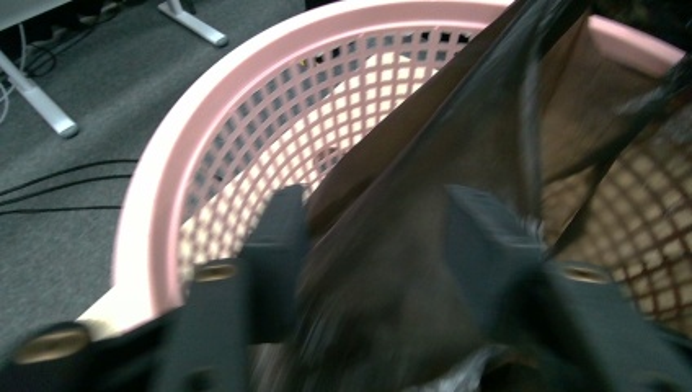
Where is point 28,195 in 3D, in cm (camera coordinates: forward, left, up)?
(121.3, 109.2, 0.0)

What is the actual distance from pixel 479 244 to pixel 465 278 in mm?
12

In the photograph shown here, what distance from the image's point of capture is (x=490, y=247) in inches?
3.01

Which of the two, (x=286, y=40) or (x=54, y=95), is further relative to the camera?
(x=54, y=95)

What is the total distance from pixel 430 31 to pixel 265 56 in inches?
4.23

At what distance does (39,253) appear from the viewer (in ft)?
3.582

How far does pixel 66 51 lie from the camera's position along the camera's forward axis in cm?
166.1

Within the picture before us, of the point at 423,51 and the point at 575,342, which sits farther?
the point at 423,51

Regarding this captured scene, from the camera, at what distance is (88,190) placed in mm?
1222

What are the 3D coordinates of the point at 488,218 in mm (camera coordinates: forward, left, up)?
(84, -35, -5)

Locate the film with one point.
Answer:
(392, 270)

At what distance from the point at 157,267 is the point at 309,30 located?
150 millimetres

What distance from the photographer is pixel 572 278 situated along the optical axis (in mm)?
66

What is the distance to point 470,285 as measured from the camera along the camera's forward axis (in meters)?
0.086

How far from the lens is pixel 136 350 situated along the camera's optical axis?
6.5 centimetres

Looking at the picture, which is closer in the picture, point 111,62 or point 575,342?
point 575,342

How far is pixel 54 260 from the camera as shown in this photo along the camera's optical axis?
1080 millimetres

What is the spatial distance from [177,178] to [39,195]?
1.442 metres
